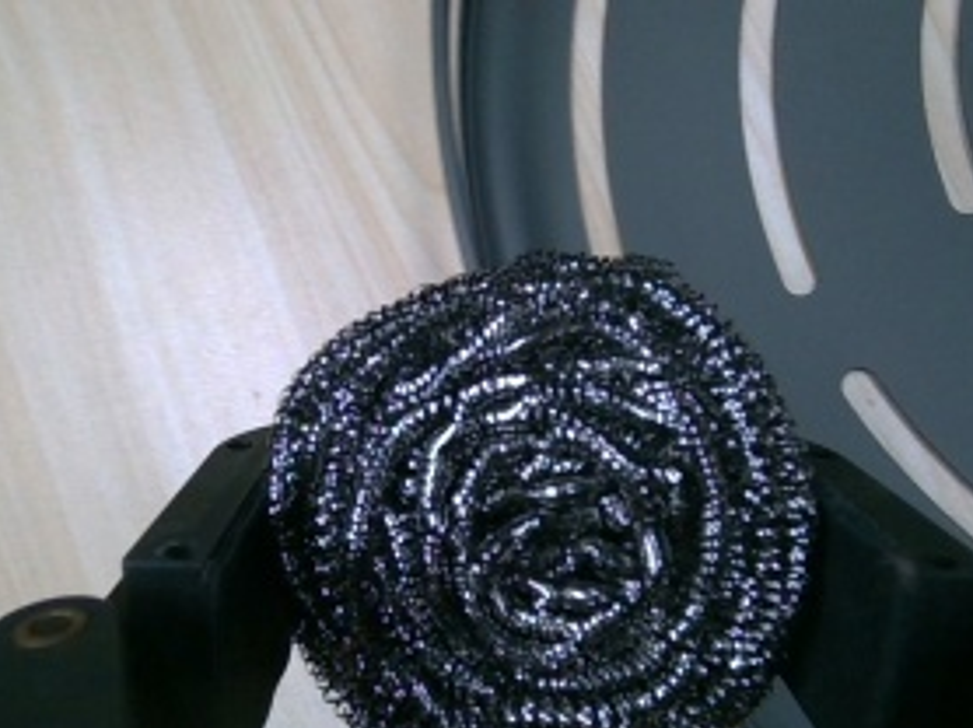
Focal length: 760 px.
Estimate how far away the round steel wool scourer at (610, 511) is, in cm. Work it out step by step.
Real span: about 4.5 cm
Endpoints: (298, 601), (803, 457)
Span in the image = sqrt((803 - 298)^2 + (601 - 457)^2) = 525 px
Depth = focal length * real span / span in the image = 760 * 4.5 / 525 = 6.5 cm
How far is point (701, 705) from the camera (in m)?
0.065
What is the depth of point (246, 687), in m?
0.073
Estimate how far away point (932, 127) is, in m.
0.174
